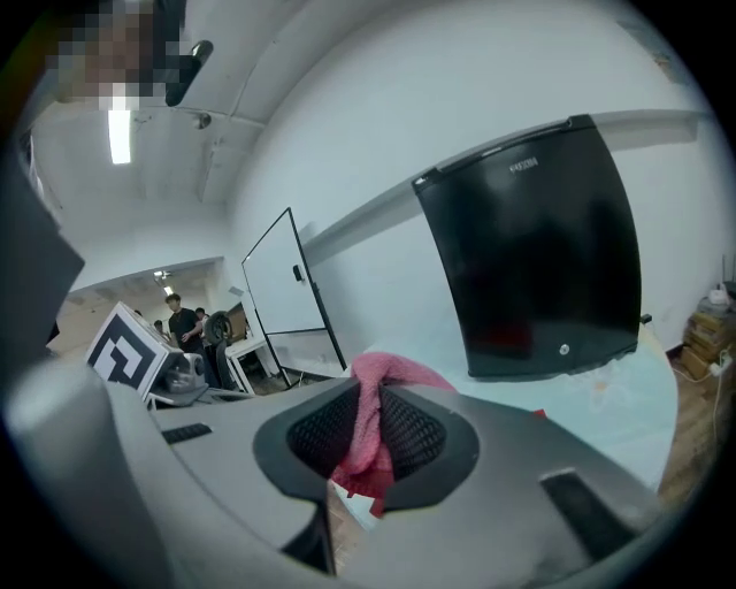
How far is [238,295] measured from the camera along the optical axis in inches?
96.76

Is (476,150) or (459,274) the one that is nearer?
(459,274)

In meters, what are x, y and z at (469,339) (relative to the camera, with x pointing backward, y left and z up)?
(-0.328, -0.211, -0.101)

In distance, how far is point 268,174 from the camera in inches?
53.69

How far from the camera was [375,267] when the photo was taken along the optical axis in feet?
3.746

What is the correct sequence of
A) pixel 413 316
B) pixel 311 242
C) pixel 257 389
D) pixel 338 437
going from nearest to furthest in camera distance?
pixel 338 437
pixel 413 316
pixel 311 242
pixel 257 389

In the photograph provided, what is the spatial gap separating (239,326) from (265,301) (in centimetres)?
209.3

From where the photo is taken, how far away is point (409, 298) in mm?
1053

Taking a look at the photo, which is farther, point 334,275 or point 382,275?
point 334,275

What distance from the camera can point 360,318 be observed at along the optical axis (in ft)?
4.329

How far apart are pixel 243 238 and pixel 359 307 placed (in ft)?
6.322

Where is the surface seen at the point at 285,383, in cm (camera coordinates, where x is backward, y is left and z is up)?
(-209.4, 115.2, -126.7)

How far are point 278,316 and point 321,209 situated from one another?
3.302 ft

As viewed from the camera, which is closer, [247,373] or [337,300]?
[337,300]

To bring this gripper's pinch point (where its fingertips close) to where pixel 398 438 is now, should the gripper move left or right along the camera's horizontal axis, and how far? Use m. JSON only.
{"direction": "right", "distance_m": 0.023}

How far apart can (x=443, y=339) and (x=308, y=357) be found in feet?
5.760

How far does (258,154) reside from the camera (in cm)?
142.0

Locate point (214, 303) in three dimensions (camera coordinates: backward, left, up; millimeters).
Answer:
(-3188, 3543, -259)

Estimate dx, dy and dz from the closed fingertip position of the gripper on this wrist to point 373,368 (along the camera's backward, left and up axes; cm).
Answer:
(0.2, -0.9, 0.4)

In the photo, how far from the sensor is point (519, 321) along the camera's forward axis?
0.260 metres

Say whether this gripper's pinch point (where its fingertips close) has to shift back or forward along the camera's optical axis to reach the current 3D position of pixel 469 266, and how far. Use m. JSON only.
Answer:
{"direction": "forward", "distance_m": 0.188}

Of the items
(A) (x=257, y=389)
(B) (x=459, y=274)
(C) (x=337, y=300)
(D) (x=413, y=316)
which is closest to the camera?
(B) (x=459, y=274)

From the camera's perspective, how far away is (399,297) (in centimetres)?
109.3

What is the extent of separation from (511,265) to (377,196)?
79.8 centimetres

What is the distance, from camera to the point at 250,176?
1581 millimetres

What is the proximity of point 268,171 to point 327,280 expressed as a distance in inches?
49.29

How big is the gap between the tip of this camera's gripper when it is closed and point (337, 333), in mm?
1461
